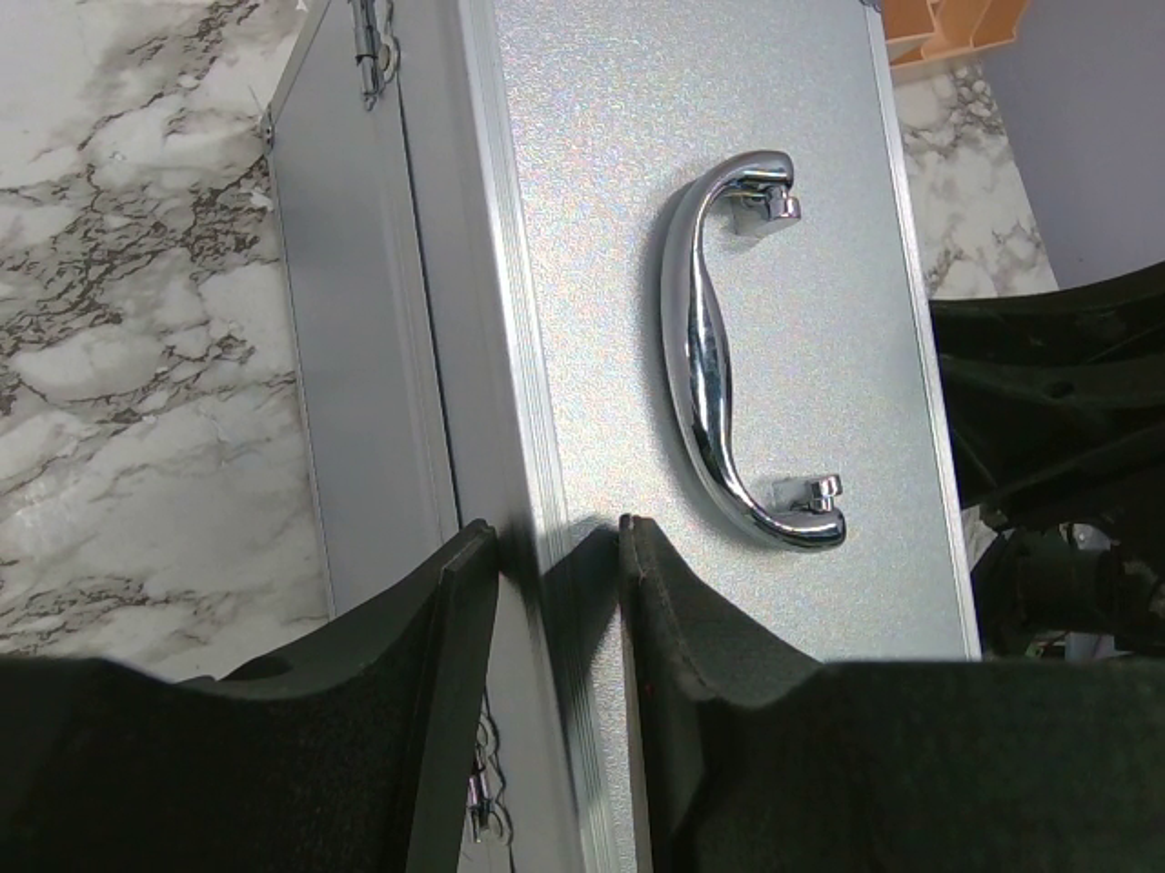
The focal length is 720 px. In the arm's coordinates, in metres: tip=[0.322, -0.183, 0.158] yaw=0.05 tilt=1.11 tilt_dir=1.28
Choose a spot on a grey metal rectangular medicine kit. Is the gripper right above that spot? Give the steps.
Grey metal rectangular medicine kit: pixel (486, 162)
Going straight down, the gripper lands at: (554, 534)
Offset right in the picture: about -0.021 m
Offset up in the picture: about 0.072 m
Picture right, in the arm's axes = (cos(yaw), sin(yaw)) = (cos(0.05), sin(0.05)) = (0.999, 0.050)
Picture up, in the arm's axes = (-sin(yaw), cos(yaw)) = (-0.050, 0.999)
Move = offset right * picture right + offset up * picture up = -0.021 * (0.999, 0.050) + 0.072 * (-0.050, 0.999) = (-0.025, 0.071) m
New position = tip + move = (0.322, -0.183) + (-0.025, 0.071) = (0.297, -0.112) m
Length of the move = sqrt((-0.025)^2 + 0.071^2) = 0.075 m
Lined up (within 0.02 m)? 0.075 >= 0.02, so no
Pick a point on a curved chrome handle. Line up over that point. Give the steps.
Curved chrome handle: pixel (803, 519)
Going straight down, the gripper lands at: (554, 534)
Offset right in the picture: about 0.059 m
Offset up in the picture: about 0.004 m
Picture right, in the arm's axes = (cos(yaw), sin(yaw)) = (cos(0.05), sin(0.05)) = (0.999, 0.050)
Picture up, in the arm's axes = (-sin(yaw), cos(yaw)) = (-0.050, 0.999)
Move = offset right * picture right + offset up * picture up = 0.059 * (0.999, 0.050) + 0.004 * (-0.050, 0.999) = (0.059, 0.007) m
New position = tip + move = (0.322, -0.183) + (0.059, 0.007) = (0.381, -0.176) m
Length of the move = sqrt(0.059^2 + 0.007^2) = 0.059 m
Lined up already (within 0.02 m)? 0.059 >= 0.02, so no
